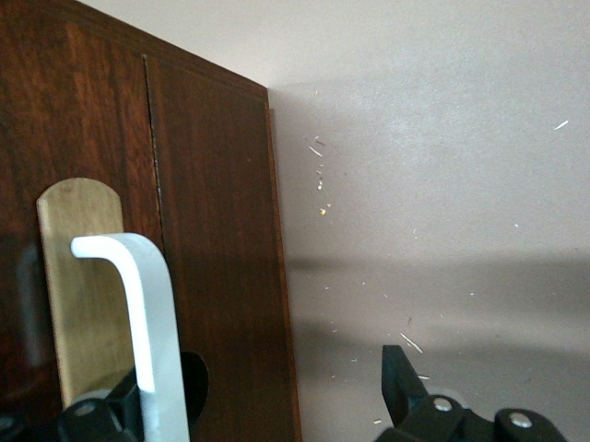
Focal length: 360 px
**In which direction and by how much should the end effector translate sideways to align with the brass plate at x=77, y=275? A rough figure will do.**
7 cm left, more or less.

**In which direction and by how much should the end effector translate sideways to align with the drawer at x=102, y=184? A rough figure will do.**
6 cm left, more or less.

